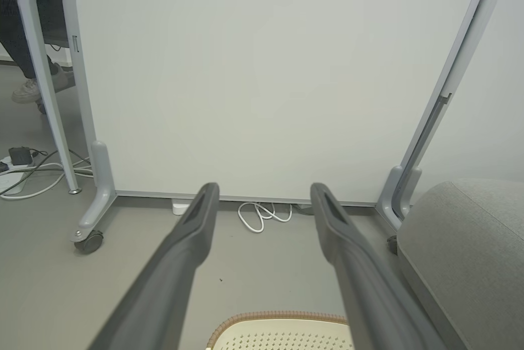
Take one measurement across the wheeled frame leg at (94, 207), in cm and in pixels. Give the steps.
True size ≈ 27.9 cm
Opposite edges: (84, 252), (107, 153)
Size in the image = √((107 - 84)² + (252 - 153)²) = 102 px
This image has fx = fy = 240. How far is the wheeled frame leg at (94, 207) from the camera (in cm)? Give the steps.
Distance from the camera = focal length · true size / size in the image = 240 · 27.9 / 102 = 65.6 cm
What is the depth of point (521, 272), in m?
0.378
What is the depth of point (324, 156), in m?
0.791
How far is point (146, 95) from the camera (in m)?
0.636
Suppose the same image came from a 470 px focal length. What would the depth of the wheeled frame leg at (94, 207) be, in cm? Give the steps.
Distance from the camera = focal length · true size / size in the image = 470 · 27.9 / 102 = 128.6 cm
